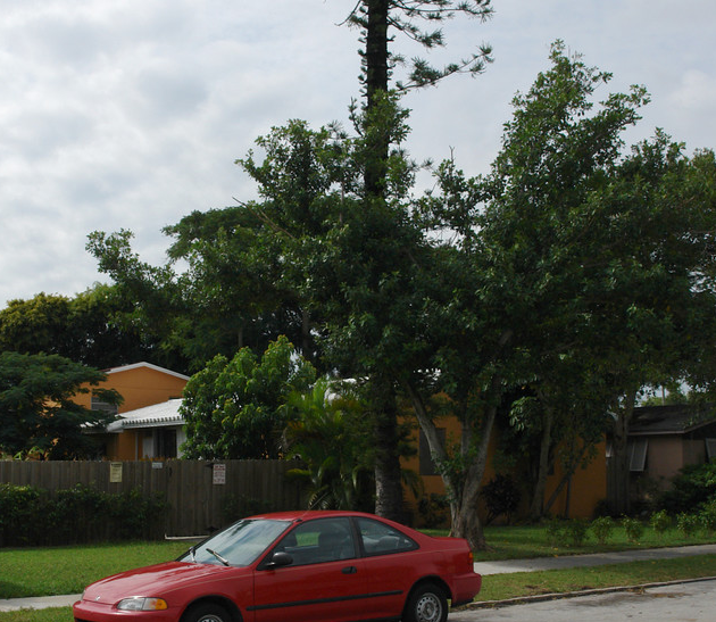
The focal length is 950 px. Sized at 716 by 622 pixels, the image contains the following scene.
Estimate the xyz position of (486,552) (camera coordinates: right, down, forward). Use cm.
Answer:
(248, 463, 1832)

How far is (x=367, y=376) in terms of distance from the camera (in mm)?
18268

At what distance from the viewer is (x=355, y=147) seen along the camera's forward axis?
58.9ft

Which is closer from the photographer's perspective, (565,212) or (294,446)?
(565,212)

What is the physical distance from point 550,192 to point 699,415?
15264mm

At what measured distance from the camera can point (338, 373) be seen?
2156 cm

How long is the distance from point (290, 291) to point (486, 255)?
4541mm

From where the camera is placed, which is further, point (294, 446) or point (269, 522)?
point (294, 446)

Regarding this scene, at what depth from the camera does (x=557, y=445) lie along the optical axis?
28697 millimetres

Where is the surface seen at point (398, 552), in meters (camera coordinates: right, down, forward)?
(0.44, 2.61, 10.27)

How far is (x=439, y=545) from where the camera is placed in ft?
35.1

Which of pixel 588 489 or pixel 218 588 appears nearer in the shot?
pixel 218 588

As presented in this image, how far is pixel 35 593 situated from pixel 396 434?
8691mm

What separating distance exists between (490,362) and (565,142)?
431cm

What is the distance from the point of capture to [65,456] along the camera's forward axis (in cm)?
2705

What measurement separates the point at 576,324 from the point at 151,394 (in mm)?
27669

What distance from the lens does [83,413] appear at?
27.4 metres

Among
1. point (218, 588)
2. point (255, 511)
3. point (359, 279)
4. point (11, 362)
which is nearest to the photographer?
point (218, 588)

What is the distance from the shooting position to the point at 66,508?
61.3 ft

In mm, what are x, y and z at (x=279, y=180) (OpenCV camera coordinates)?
(-1533, -2532, 18438)

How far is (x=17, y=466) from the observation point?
18.6m

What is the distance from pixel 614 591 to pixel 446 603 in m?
4.85

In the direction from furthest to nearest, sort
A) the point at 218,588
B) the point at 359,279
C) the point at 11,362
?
1. the point at 11,362
2. the point at 359,279
3. the point at 218,588
